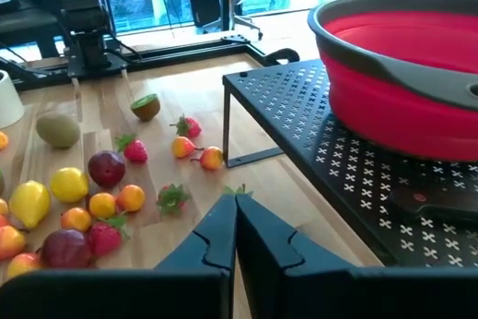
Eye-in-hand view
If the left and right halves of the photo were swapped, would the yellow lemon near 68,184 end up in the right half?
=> yes
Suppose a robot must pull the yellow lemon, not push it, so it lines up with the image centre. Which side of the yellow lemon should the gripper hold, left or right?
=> right
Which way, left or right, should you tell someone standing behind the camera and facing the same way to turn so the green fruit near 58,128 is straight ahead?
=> left
